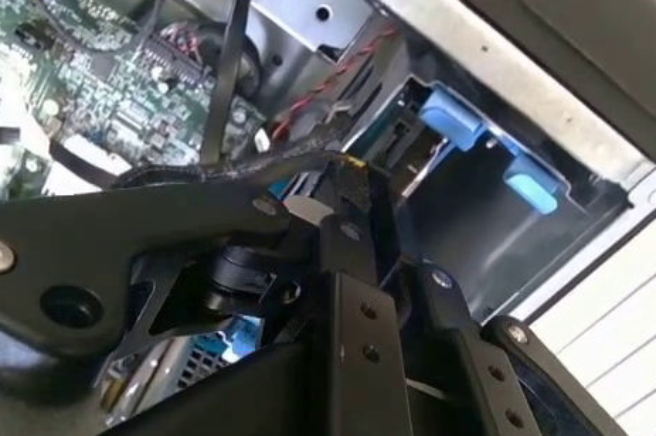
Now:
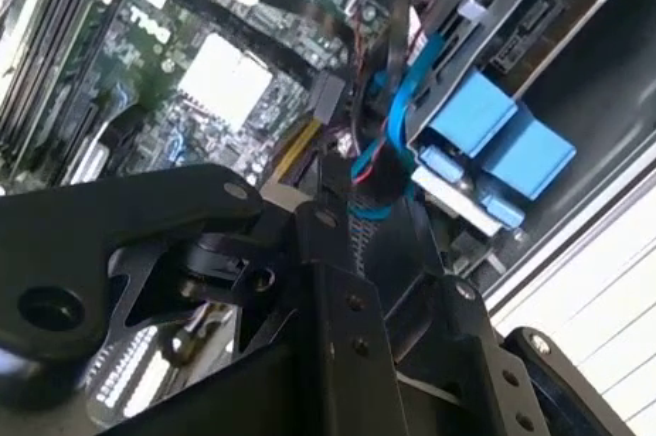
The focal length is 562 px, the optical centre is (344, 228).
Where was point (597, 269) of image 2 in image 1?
hidden
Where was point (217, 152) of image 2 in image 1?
hidden
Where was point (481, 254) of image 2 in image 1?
hidden
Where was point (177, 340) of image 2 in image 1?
out of view
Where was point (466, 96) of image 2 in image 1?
hidden
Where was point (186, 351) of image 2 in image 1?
out of view
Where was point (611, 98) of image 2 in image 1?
[465, 248]
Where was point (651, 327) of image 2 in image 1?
hidden
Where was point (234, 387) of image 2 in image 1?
on the gripper
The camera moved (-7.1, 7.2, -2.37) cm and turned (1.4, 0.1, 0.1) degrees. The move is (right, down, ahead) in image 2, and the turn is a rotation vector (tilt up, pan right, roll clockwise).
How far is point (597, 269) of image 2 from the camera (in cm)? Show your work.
In image 1: hidden, so can't triangulate
Estimated depth ≈ 41.7 cm
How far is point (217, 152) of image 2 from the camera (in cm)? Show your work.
In image 1: hidden, so can't triangulate
Estimated depth ≈ 36.8 cm
